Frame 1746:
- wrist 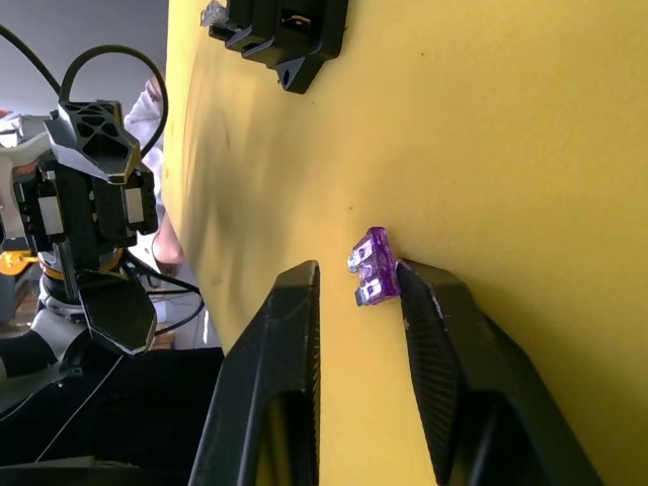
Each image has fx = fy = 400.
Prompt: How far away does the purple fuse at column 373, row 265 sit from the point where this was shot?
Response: 10cm

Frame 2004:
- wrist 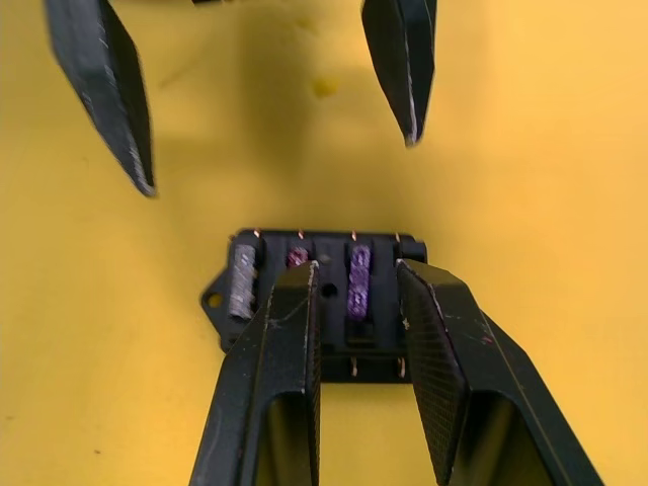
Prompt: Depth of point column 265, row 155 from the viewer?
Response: 15cm

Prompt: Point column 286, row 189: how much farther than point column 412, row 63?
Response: 5cm

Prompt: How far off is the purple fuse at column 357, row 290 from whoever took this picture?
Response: 13cm

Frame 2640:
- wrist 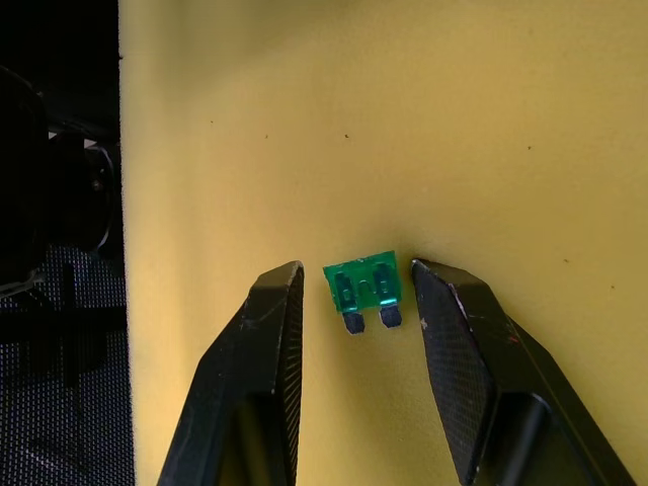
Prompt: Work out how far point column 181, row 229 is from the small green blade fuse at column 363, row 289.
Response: 8cm

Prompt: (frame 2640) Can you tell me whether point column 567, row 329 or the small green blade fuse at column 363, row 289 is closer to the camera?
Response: point column 567, row 329

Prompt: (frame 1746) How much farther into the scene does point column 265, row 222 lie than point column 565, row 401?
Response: 11cm

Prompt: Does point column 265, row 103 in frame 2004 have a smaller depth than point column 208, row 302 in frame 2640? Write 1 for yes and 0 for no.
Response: 0

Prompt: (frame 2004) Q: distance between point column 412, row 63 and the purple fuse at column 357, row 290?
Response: 7cm

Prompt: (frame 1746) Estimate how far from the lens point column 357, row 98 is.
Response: 11cm

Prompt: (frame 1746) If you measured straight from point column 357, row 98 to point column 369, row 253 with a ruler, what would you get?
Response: 5cm

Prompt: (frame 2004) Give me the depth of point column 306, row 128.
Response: 16cm

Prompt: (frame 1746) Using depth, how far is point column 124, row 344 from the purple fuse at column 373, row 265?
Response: 12cm

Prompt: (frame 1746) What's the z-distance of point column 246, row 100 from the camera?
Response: 20cm

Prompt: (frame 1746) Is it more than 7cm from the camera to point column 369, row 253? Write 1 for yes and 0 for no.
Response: 1

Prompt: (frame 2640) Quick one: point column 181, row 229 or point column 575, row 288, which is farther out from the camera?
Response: point column 181, row 229

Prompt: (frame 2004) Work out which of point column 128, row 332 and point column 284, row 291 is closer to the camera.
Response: point column 284, row 291

